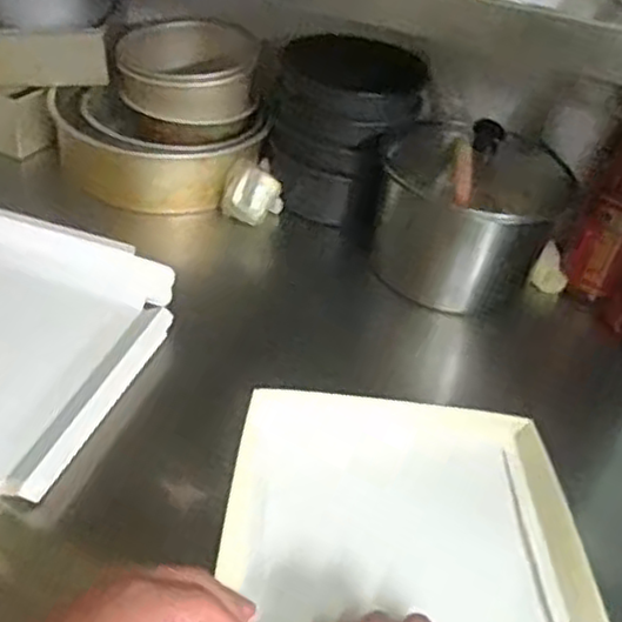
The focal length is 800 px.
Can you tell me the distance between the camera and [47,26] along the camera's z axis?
35.42 inches

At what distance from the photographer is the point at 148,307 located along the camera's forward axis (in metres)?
0.722

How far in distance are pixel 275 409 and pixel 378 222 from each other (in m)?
0.288

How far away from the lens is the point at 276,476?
590 millimetres

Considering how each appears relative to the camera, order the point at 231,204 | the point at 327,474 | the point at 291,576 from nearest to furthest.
the point at 291,576 → the point at 327,474 → the point at 231,204

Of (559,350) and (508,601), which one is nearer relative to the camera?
(508,601)

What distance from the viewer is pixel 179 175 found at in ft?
2.843

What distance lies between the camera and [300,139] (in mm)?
915

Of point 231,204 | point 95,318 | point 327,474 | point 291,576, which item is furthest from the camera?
point 231,204

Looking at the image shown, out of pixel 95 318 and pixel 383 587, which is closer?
pixel 383 587

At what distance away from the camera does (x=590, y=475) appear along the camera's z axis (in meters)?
0.823

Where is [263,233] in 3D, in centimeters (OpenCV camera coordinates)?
(-5.5, -8.9, 91.6)

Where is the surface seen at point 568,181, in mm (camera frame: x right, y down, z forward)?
(259, -132, 838)

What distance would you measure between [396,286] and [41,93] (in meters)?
0.462

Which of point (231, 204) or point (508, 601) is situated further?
point (231, 204)

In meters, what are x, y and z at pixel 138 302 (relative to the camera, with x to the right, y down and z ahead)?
(-0.159, -0.008, 0.724)

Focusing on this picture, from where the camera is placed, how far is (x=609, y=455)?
2.667 ft

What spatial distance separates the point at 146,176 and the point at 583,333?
48.8cm

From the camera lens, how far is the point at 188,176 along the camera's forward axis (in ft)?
2.851

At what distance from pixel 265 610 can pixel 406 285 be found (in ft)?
1.385

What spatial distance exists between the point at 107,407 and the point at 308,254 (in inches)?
13.79

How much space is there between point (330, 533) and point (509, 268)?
1.188 feet

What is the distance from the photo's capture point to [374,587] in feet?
1.833
